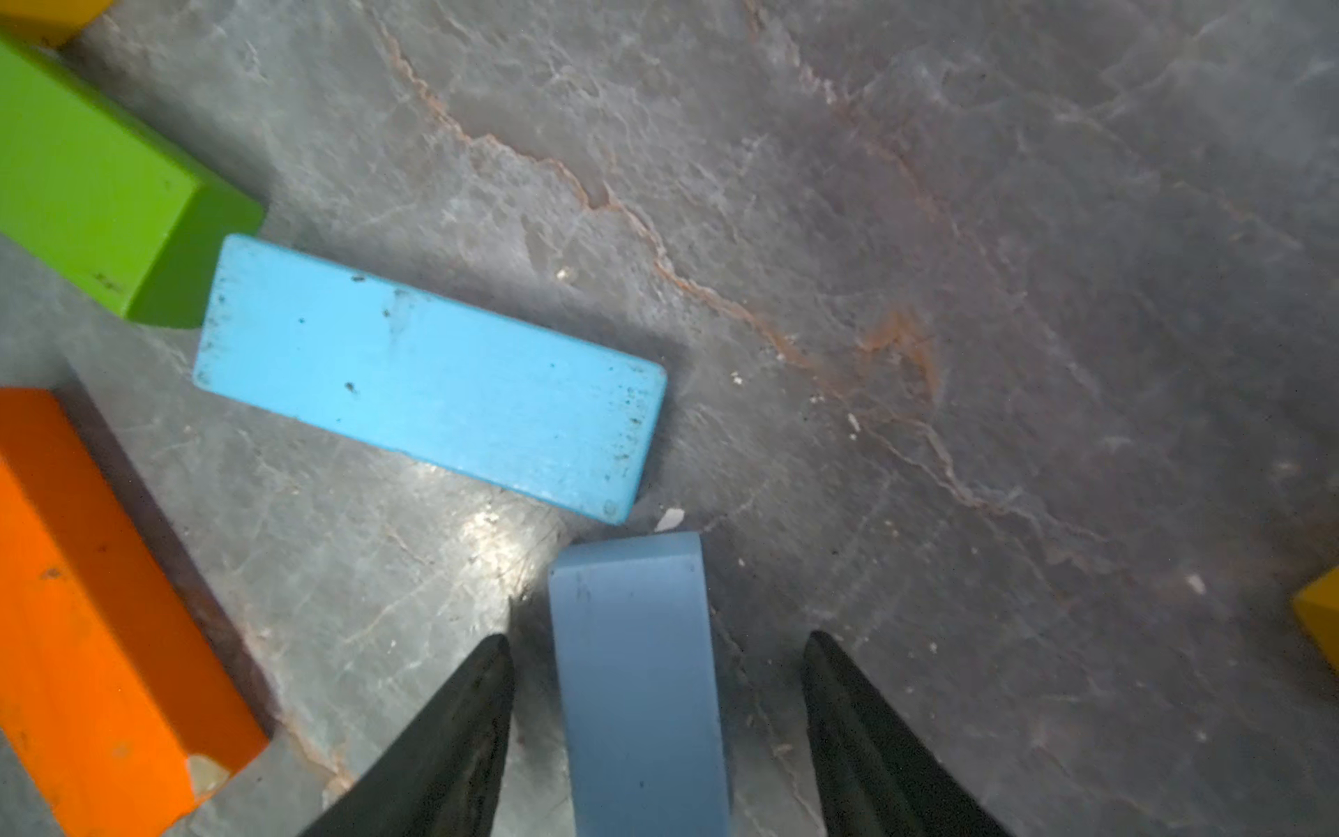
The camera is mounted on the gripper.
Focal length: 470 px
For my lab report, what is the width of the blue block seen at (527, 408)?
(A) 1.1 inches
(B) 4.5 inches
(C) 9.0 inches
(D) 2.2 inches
A
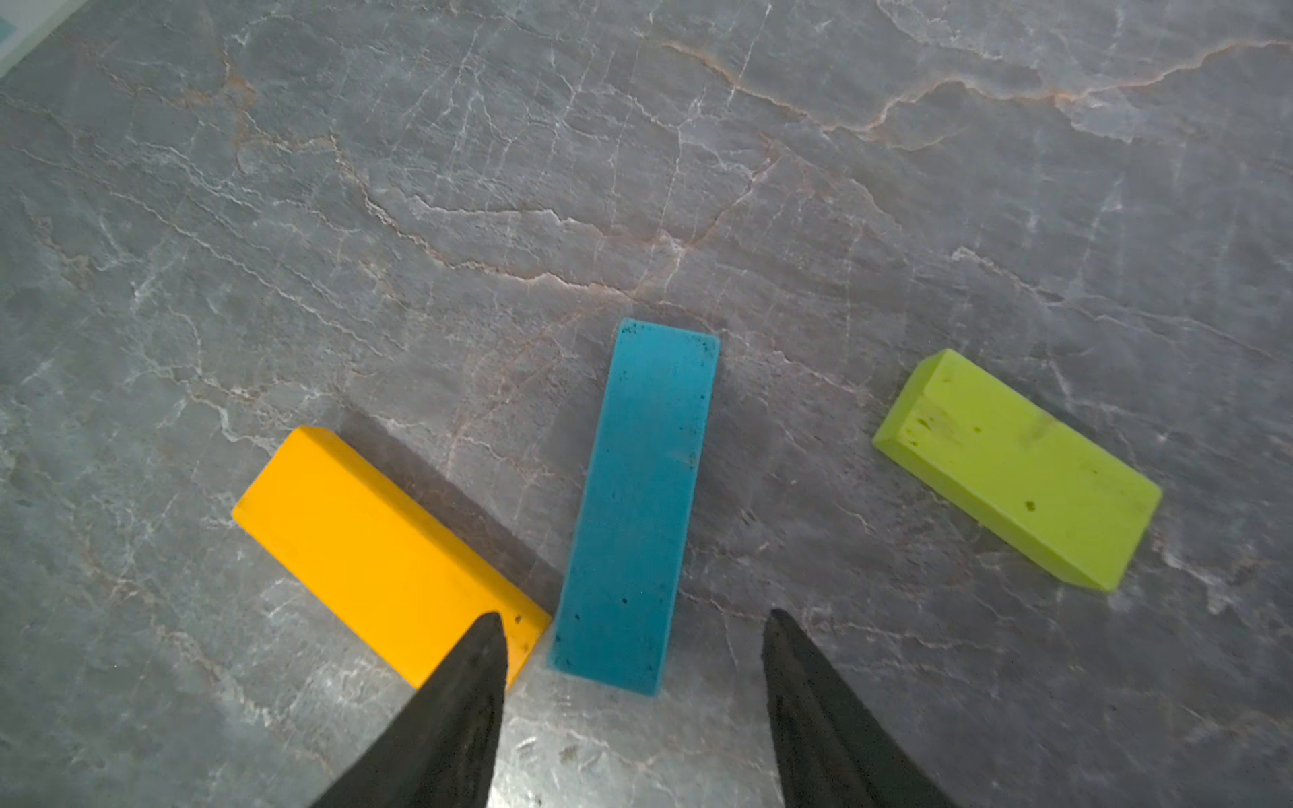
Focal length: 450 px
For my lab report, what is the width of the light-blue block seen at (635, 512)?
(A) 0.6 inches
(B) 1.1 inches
B
